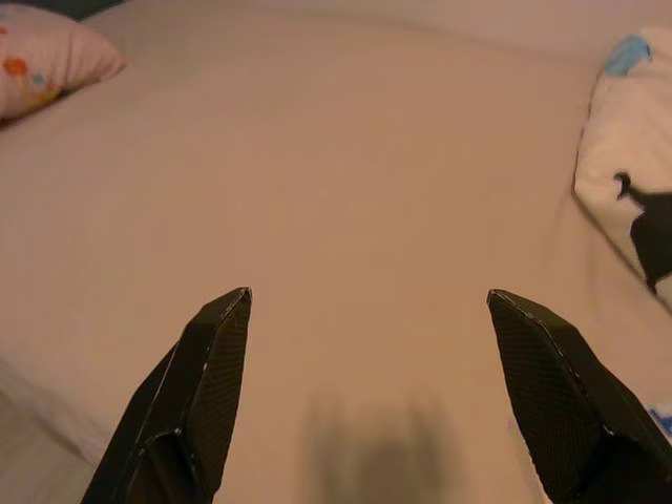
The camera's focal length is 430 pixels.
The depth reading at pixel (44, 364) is 350 mm.
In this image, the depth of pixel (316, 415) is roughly 310 mm.
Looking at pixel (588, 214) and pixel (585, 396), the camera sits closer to pixel (585, 396).
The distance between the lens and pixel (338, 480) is 284 mm.
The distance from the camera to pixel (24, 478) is 786 mm.
